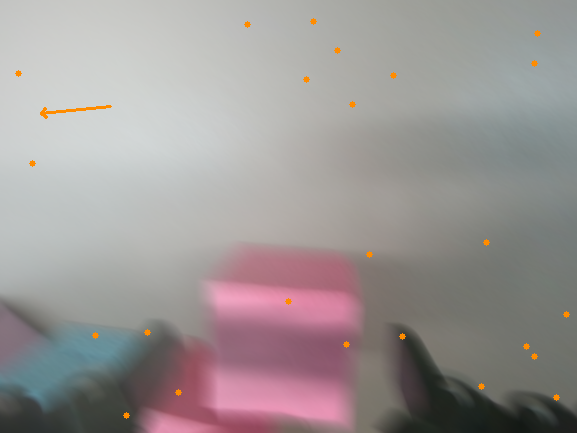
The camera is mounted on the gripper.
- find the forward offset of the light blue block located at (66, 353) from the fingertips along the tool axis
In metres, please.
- ~0.033 meters
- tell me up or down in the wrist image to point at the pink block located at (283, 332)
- up
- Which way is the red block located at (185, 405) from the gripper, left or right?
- left
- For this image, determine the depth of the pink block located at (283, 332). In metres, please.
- ~0.151 meters
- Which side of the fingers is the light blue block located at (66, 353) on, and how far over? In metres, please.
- left 0.121 meters
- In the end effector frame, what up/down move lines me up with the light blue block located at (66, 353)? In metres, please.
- down 0.020 meters
